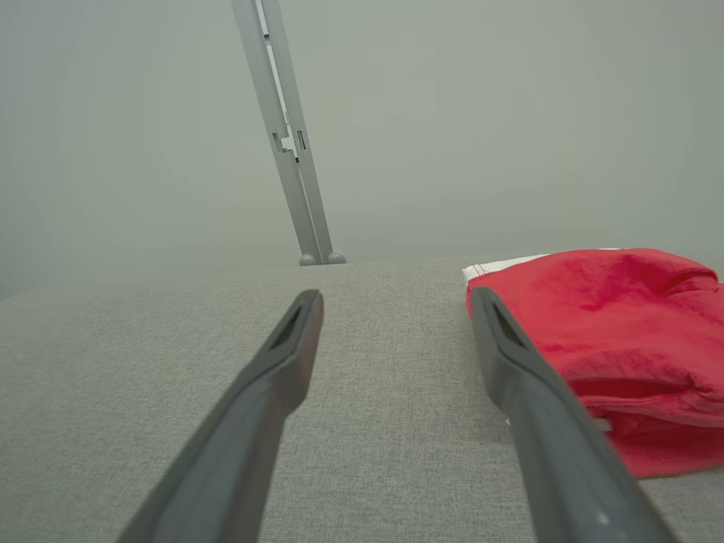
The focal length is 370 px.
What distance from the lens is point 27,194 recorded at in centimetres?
90.7

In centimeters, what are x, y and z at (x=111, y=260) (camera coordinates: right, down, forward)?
(-63.0, -2.7, 96.2)

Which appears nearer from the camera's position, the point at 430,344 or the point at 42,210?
the point at 430,344

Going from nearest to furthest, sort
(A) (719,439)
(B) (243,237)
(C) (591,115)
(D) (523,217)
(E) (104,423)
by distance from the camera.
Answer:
1. (A) (719,439)
2. (E) (104,423)
3. (C) (591,115)
4. (D) (523,217)
5. (B) (243,237)

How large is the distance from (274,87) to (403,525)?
0.71 m

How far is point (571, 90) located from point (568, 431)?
2.317ft

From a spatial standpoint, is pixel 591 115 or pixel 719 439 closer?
pixel 719 439

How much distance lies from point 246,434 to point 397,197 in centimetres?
71.2

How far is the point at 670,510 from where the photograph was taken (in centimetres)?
18.0

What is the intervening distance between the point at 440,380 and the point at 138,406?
0.24m

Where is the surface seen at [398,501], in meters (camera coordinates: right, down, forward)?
(0.021, 0.133, 0.212)

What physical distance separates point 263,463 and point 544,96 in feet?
2.35

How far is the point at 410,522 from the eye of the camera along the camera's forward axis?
0.20 m

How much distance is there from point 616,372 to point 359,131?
62.0cm

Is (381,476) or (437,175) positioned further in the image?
(437,175)

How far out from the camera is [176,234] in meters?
0.89

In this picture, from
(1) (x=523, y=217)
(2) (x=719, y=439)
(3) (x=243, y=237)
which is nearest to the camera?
(2) (x=719, y=439)

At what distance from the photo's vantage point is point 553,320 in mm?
230

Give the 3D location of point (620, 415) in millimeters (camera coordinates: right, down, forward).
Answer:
(150, 83, 205)

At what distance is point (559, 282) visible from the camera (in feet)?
0.84

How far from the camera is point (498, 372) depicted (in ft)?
0.27

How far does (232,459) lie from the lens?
2.50 inches

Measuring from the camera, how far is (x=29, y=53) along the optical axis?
0.73 meters
